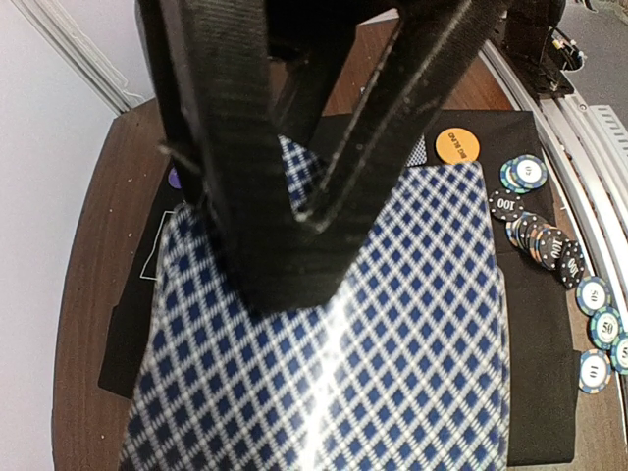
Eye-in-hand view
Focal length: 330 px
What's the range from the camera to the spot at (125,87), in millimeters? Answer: Around 599mm.
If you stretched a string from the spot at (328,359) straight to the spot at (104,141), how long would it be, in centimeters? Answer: Around 72.8cm.
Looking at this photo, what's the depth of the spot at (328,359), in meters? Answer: Around 0.048m.
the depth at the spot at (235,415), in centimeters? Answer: Around 4.3cm.
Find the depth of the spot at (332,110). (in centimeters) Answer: Around 40.8cm.
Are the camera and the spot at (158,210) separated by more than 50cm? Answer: No.
